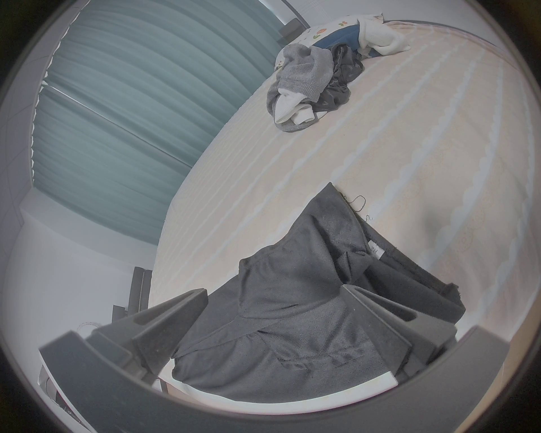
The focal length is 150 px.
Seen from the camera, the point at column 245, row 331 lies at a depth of 19.0 cm.
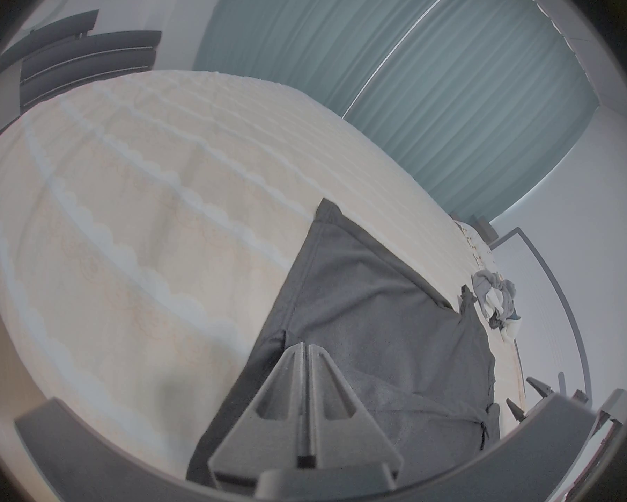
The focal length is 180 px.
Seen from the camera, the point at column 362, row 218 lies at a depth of 29.3 cm.
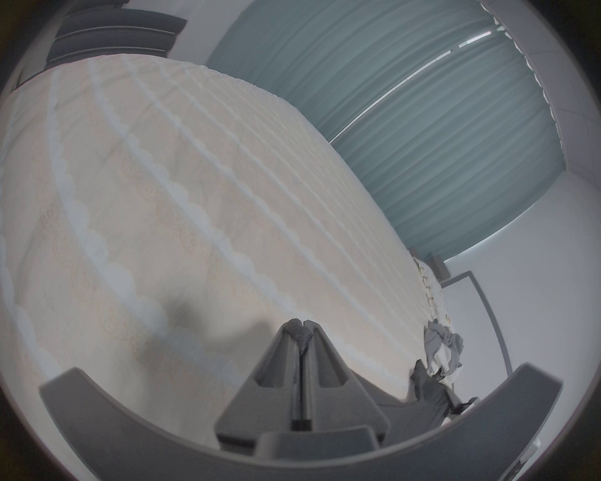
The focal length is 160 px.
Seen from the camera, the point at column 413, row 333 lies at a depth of 40.2 cm.
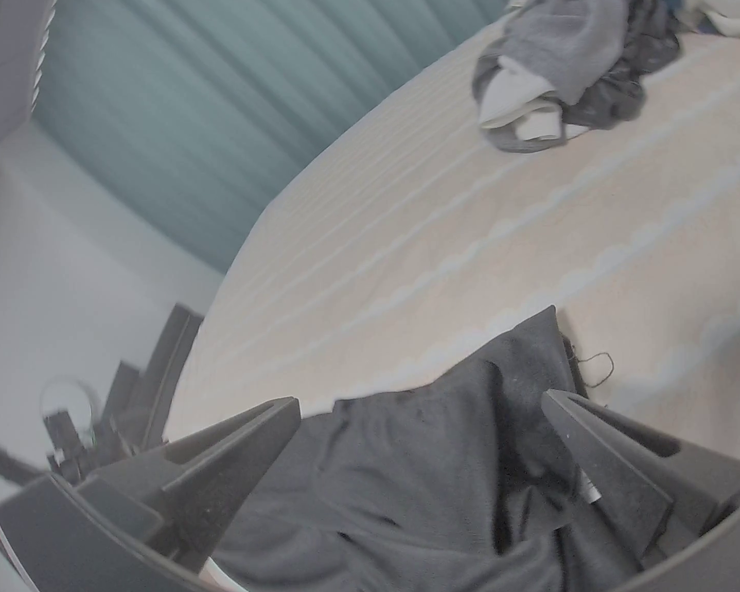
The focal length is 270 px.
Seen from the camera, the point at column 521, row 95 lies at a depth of 17.6 cm.
